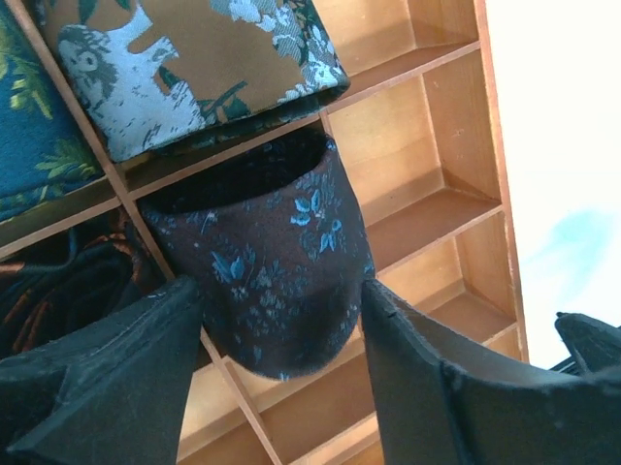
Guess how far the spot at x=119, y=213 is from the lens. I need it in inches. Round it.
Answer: ~6 in
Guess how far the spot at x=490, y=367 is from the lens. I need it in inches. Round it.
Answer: ~3 in
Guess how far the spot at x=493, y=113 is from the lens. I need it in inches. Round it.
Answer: ~8 in
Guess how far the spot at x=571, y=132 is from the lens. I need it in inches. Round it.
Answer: ~12 in
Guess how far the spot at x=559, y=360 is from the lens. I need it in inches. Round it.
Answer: ~15 in
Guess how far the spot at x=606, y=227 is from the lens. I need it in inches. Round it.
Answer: ~14 in
